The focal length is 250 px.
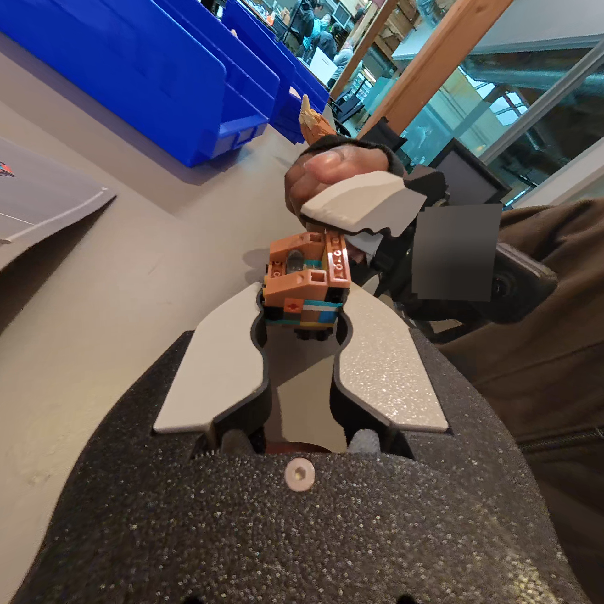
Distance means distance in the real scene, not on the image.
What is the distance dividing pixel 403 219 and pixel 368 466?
13.3 centimetres

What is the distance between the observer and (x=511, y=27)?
3057mm

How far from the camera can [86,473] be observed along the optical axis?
54mm

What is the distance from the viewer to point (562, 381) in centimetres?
22.3

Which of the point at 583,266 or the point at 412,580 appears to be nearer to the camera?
the point at 412,580

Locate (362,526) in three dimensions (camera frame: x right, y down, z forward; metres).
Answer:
(0.010, 0.038, 0.043)

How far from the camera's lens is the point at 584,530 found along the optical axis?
173 millimetres

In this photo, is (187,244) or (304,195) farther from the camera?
(187,244)

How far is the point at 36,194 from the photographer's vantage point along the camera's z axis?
143mm

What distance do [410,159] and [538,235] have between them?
17.575 ft

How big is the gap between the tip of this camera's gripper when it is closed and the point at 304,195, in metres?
0.059

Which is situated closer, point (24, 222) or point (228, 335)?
point (228, 335)

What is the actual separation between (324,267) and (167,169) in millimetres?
241

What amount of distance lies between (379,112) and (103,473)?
190.3cm

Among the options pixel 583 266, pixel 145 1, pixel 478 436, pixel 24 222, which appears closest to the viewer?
pixel 478 436

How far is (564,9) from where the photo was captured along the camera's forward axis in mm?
2480

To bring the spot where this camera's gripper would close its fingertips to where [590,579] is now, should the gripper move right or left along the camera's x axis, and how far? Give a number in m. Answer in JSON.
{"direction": "right", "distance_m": 0.184}

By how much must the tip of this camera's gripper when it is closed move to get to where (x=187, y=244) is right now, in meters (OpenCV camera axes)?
(-0.096, -0.039, 0.068)

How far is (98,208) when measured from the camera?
166 mm

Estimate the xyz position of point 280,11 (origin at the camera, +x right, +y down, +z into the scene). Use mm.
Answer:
(-381, -5056, 4415)

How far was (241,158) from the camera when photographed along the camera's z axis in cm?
38.0

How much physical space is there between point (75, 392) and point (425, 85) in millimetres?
1888

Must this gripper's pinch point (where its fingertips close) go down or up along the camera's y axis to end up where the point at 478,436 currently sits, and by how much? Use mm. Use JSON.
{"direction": "down", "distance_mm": 41}

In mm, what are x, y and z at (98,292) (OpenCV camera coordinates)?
(-119, -6, 148)

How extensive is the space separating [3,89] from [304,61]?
6.417m

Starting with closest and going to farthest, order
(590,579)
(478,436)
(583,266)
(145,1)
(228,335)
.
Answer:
(478,436)
(228,335)
(590,579)
(145,1)
(583,266)

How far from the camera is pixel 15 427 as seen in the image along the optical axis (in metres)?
0.100
